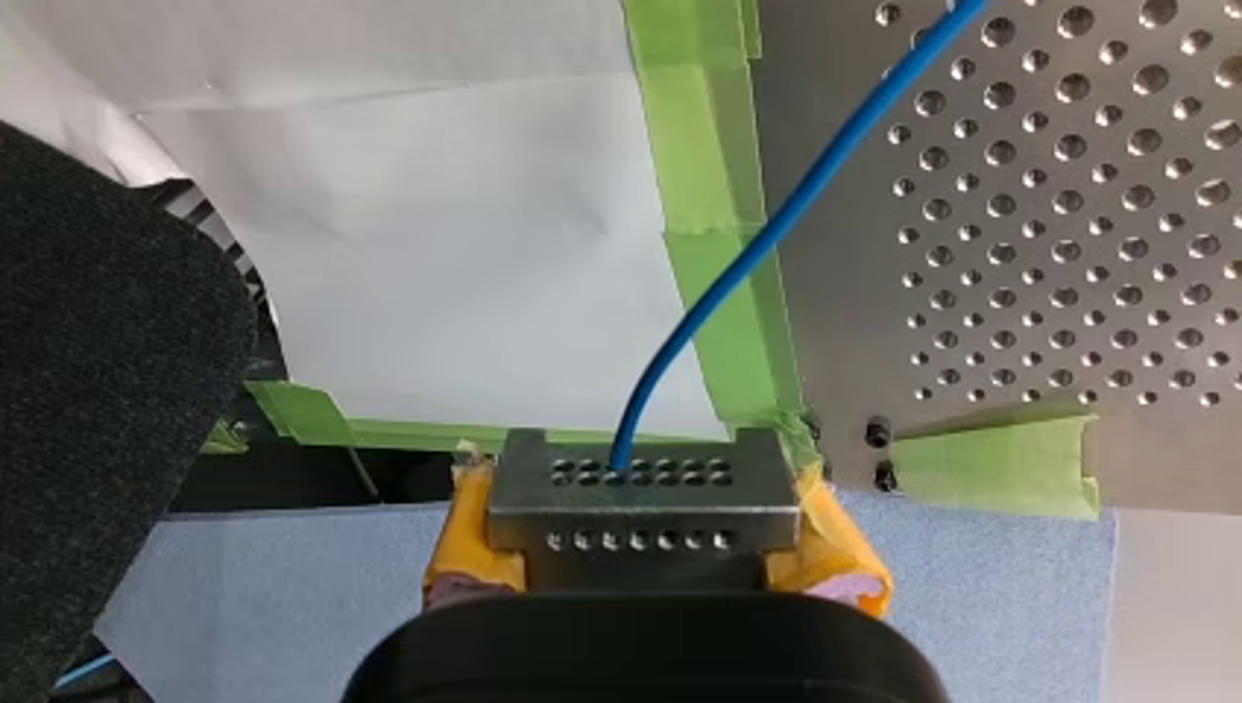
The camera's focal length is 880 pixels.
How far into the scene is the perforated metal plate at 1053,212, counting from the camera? Estimated at 0.291 meters.
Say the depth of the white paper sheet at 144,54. Depth: 0.395 meters.
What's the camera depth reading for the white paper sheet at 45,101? Estimated at 0.431 meters.
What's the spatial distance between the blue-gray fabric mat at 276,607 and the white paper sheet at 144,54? ~0.326 meters
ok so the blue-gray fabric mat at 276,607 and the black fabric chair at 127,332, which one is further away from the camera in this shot Looks like the blue-gray fabric mat.
